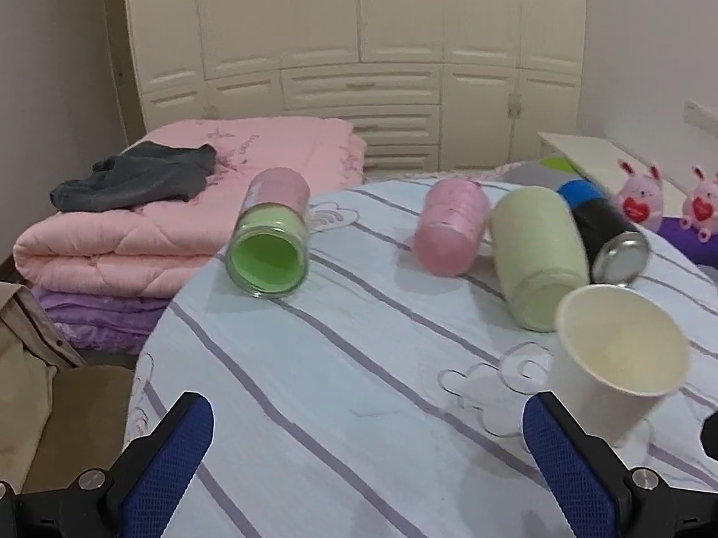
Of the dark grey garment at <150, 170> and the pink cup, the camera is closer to the pink cup.
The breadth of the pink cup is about 0.055 m.
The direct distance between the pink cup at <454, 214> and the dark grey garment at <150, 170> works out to 0.907 m.
